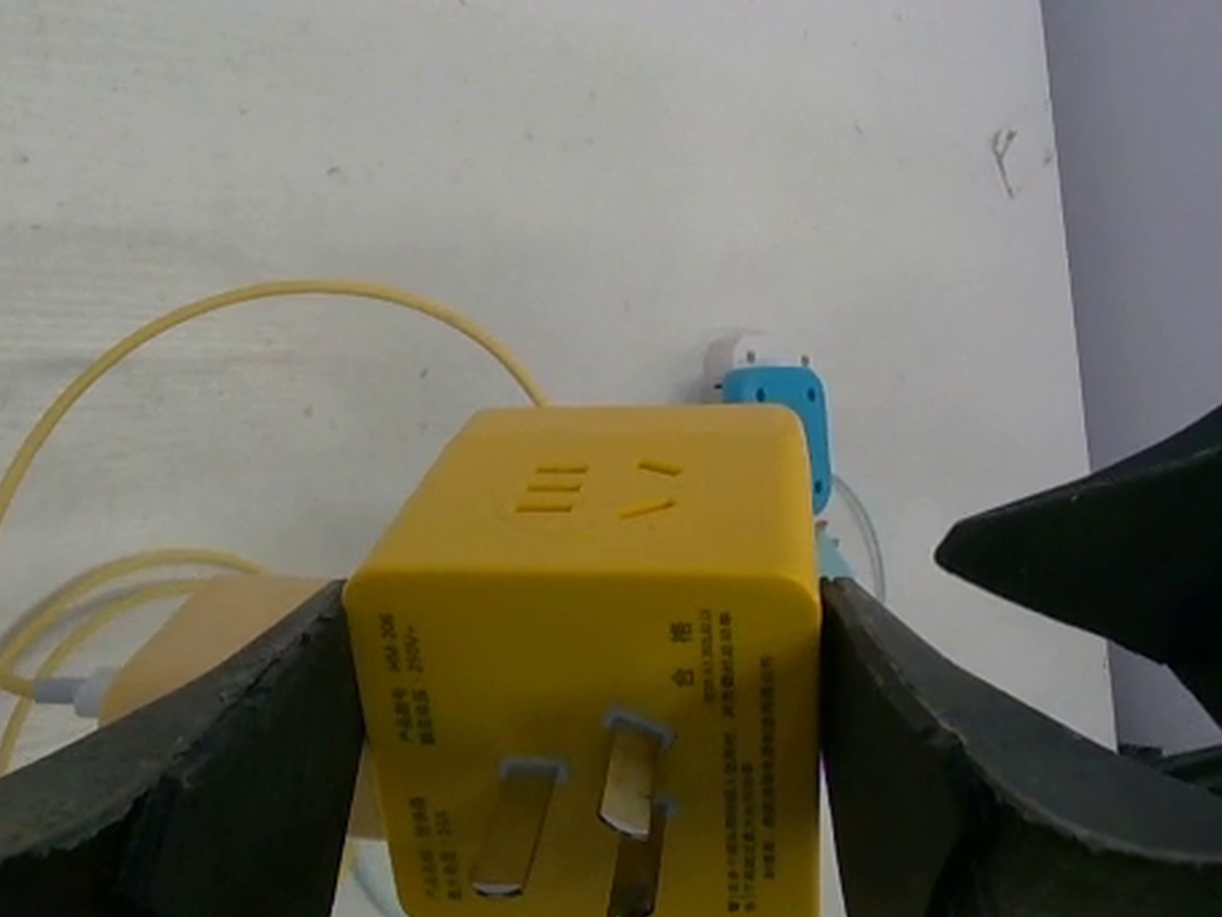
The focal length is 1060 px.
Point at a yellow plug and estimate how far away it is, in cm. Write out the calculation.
Location: (581, 613)
Opposite edges: (360, 674), (816, 674)
Span in pixels = 816 - 360 = 456 px
Actual span ≈ 5.6 cm
Distance = focal length · actual span / span in pixels = 1060 · 5.6 / 456 = 13.0 cm
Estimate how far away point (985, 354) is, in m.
0.649
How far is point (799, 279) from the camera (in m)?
0.510
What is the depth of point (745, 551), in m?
0.127
